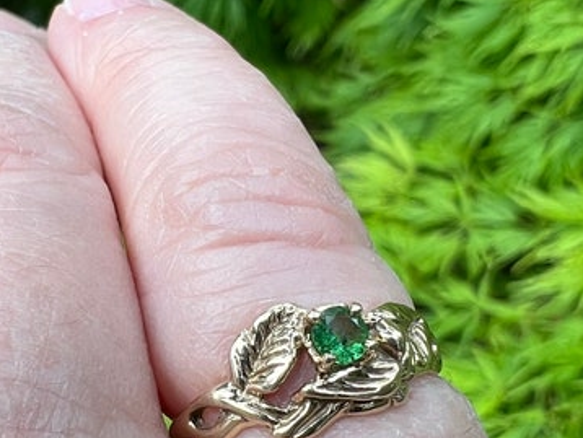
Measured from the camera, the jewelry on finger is 97 millimeters away.
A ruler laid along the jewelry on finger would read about 19 millimeters.
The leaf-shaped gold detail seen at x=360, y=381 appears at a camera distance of 98 millimeters.
